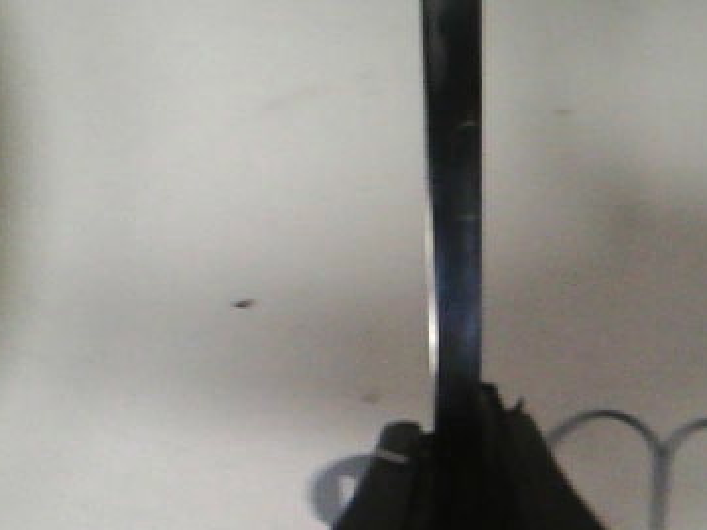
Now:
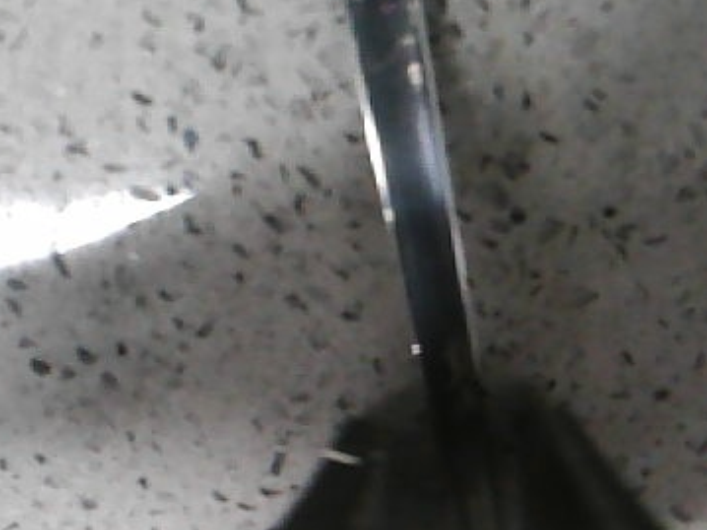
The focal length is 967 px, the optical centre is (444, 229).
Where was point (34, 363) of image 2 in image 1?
out of view
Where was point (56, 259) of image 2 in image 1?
out of view
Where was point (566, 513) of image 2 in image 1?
on the gripper
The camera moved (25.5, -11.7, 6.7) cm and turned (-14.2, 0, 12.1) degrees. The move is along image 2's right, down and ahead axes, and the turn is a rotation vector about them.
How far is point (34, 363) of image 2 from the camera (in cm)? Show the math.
Same point in image 1: out of view, so can't triangulate
Depth ≈ 11.6 cm
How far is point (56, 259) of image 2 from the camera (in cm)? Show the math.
Same point in image 1: out of view, so can't triangulate
Depth ≈ 11.2 cm
